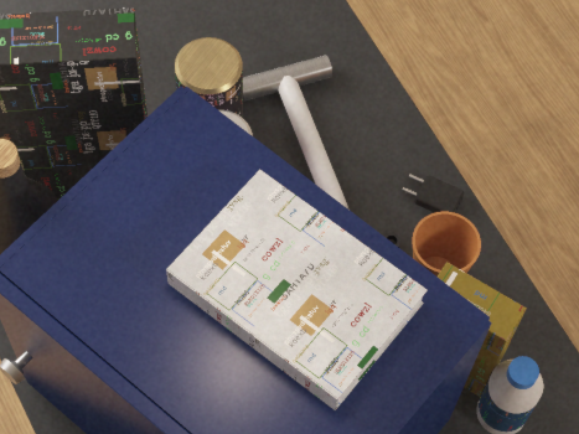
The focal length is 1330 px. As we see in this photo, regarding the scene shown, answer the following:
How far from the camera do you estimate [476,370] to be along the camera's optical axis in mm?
1360

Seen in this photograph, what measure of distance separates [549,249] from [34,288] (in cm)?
144.3

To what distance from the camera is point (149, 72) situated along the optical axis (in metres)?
1.58

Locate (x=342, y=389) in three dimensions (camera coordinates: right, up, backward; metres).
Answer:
(0.044, -0.143, -1.098)

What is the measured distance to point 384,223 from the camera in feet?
4.92

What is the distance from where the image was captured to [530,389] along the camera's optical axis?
1.30m

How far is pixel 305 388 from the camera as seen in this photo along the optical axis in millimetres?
1128

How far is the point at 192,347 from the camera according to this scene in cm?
114.2

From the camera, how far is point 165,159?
48.20 inches

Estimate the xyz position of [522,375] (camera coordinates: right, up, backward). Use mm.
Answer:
(227, -154, -1290)

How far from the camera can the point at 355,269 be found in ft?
3.77

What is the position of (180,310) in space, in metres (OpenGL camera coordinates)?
(-0.095, -0.081, -1.157)

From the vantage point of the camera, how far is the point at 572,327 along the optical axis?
2356 mm
